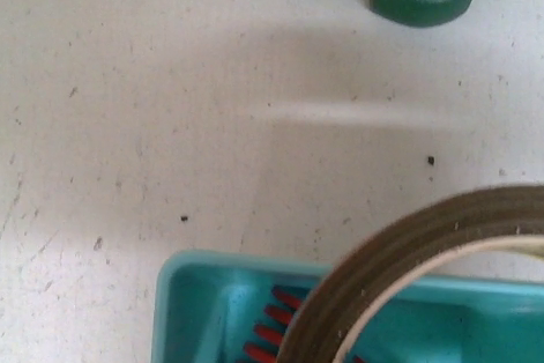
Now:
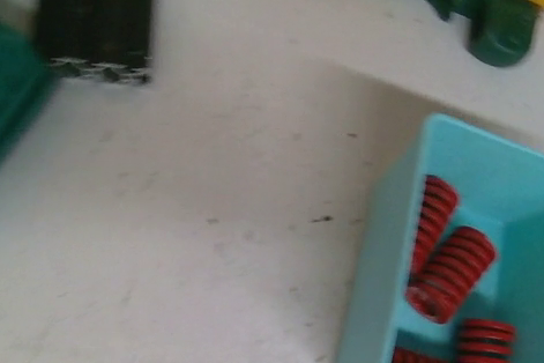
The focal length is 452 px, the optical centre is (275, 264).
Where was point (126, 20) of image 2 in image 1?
out of view
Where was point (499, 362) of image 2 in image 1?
out of view
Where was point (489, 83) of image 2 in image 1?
[418, 57]
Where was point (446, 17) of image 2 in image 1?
out of view
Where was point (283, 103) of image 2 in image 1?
[70, 197]
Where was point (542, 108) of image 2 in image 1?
[530, 71]
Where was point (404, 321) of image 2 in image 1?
out of view
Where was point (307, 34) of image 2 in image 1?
[92, 71]
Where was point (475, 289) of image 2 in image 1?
out of view
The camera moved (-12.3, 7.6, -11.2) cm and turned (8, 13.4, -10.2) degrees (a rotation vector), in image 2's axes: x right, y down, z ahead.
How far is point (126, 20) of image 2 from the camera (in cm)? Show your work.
Same point in image 1: out of view, so can't triangulate
Estimated depth ≈ 23.9 cm
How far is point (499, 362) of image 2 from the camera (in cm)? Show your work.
Same point in image 1: out of view, so can't triangulate
Estimated depth ≈ 24.1 cm
